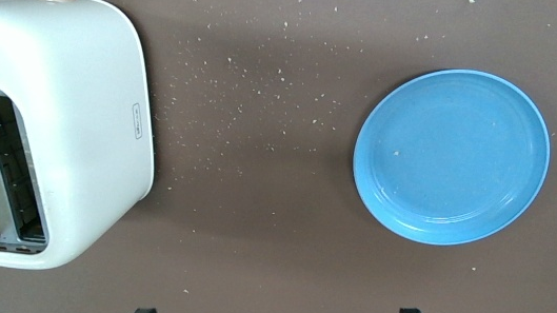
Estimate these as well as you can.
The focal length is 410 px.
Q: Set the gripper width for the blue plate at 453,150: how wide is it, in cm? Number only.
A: 19.7
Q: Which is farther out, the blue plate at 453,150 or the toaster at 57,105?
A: blue plate
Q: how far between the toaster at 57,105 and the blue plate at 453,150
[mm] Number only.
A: 370
